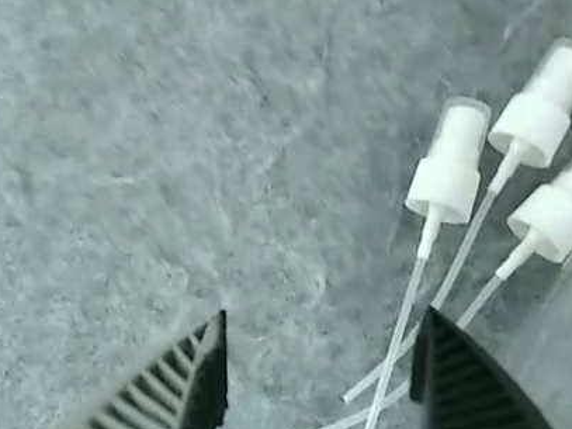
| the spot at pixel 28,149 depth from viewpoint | 25 centimetres |
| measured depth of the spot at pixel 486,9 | 23 centimetres |
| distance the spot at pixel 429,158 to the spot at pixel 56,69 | 15 centimetres |
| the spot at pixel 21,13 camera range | 26 centimetres |
